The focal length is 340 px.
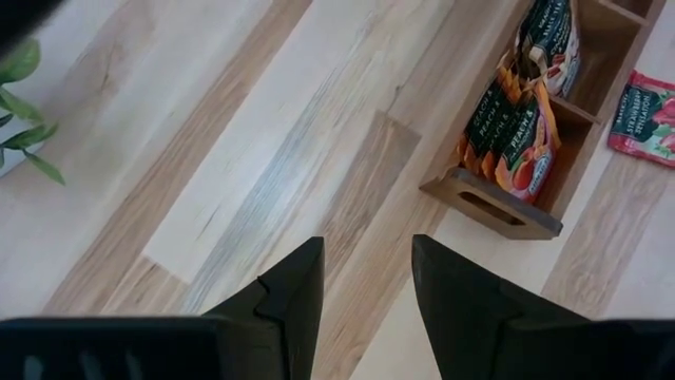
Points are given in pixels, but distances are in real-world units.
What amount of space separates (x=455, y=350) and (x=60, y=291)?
28.2cm

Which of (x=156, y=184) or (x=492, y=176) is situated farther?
(x=156, y=184)

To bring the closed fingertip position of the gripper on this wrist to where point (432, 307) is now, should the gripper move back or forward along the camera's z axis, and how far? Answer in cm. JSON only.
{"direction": "back", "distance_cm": 2.2}

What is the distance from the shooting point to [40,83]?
0.850 ft

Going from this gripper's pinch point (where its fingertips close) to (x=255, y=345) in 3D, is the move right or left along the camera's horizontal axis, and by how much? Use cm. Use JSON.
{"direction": "left", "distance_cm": 2.1}

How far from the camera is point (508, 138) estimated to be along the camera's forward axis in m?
0.194

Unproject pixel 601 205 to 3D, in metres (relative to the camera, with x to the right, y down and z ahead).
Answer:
(0.196, 0.009, 0.253)

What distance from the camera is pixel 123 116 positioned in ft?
0.845

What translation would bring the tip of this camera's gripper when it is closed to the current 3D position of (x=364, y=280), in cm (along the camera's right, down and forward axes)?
(0.8, 4.4, 13.6)

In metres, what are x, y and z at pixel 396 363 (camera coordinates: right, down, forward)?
(0.040, 0.120, 0.239)

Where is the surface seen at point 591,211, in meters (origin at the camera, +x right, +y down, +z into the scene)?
(0.188, 0.014, 0.253)

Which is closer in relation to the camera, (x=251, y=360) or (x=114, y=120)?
(x=251, y=360)

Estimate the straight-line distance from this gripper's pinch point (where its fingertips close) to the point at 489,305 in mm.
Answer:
50

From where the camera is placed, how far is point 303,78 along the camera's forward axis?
263 millimetres

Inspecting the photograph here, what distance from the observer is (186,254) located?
24.6cm

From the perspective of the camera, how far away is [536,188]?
0.718 feet

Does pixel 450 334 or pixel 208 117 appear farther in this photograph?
pixel 208 117

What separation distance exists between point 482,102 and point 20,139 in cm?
26.4

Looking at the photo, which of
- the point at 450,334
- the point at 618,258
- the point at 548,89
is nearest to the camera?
the point at 450,334

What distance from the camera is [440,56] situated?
267 millimetres

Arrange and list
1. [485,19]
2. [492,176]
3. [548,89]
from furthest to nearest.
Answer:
[485,19], [548,89], [492,176]

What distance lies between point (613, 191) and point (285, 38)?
0.277 m

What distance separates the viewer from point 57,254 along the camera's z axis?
0.245m

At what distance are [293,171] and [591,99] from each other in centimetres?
21.1

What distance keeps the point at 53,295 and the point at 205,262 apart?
0.361ft

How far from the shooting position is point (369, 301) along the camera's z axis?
244 mm

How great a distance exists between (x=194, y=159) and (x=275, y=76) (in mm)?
88
